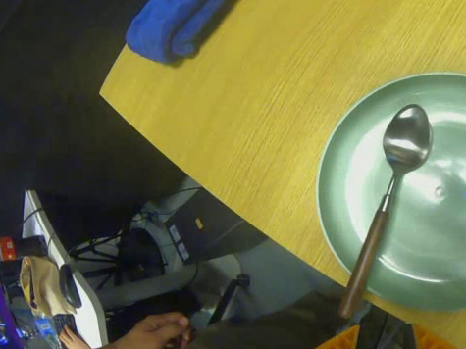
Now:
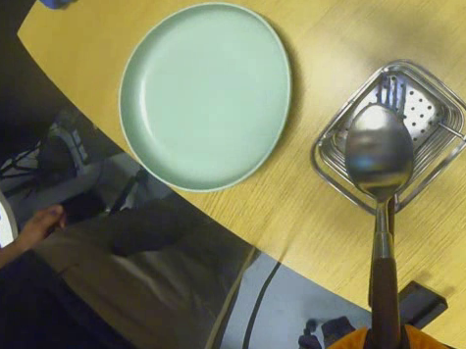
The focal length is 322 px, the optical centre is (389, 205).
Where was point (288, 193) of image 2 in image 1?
out of view
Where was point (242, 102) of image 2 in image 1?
out of view
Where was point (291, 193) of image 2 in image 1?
out of view
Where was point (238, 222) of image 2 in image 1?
out of view
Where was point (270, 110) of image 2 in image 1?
out of view
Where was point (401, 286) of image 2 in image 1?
out of view
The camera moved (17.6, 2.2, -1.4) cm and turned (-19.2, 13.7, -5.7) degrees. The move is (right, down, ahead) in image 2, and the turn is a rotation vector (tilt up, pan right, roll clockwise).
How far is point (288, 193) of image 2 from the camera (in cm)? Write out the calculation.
Match in image 1: out of view, so can't triangulate
Estimated depth ≈ 33.5 cm
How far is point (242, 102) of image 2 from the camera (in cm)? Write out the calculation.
Match in image 1: out of view, so can't triangulate
Estimated depth ≈ 28.1 cm
